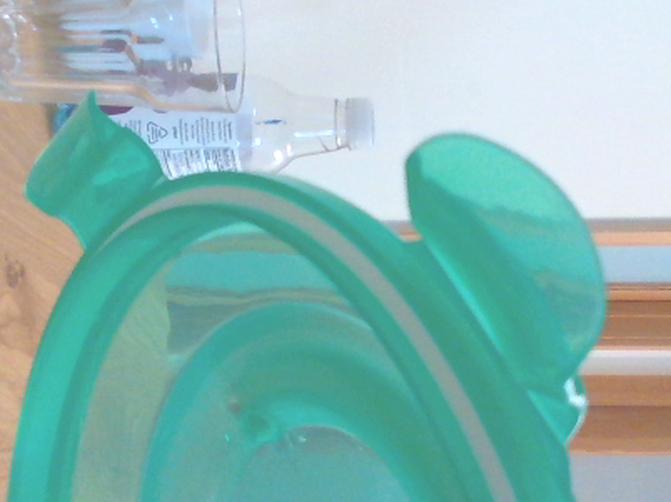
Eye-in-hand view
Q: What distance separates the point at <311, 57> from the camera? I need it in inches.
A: I'd estimate 31.7 in.
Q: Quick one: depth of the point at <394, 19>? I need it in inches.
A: Depth: 30.2 in.
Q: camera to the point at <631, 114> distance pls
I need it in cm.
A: I'd estimate 85.0 cm.
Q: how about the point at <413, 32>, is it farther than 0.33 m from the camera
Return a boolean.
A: true
